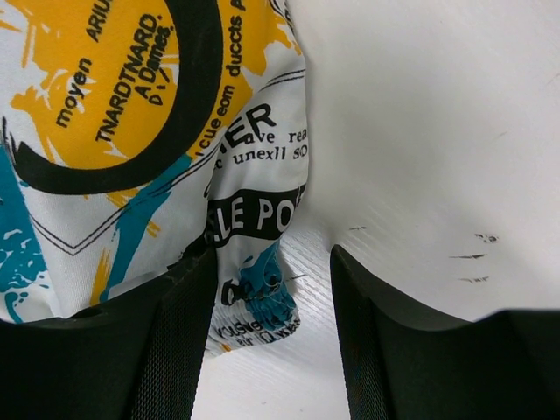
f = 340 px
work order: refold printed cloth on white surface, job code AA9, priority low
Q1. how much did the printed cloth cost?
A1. can't tell from the photo

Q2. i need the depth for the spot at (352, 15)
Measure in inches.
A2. 4.6 inches

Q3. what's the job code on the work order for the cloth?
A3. the job code is AA9.

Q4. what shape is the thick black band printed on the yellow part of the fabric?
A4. it's curved, like part of a ring.

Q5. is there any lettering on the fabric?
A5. yes, there is

